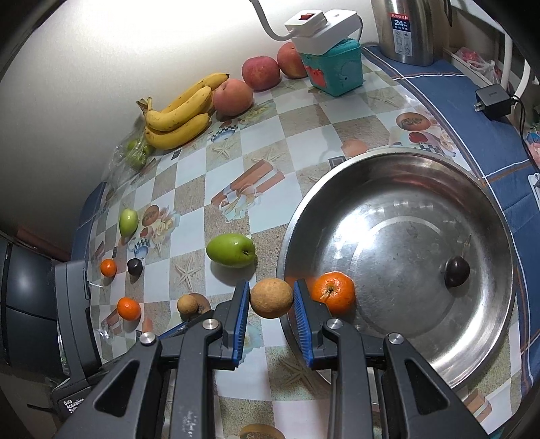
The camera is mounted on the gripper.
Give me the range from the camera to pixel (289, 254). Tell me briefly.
Pixel (289, 254) has a depth from the camera of 178 mm.
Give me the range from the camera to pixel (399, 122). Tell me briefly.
Pixel (399, 122) has a depth from the camera of 207 mm.
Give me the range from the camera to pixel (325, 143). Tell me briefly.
Pixel (325, 143) has a depth from the camera of 237 mm.
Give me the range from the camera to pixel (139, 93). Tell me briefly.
Pixel (139, 93) has a depth from the camera of 360 mm.
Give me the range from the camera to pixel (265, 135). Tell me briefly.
Pixel (265, 135) has a depth from the camera of 283 mm.
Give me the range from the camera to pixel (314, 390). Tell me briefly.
Pixel (314, 390) has a depth from the camera of 150 mm.
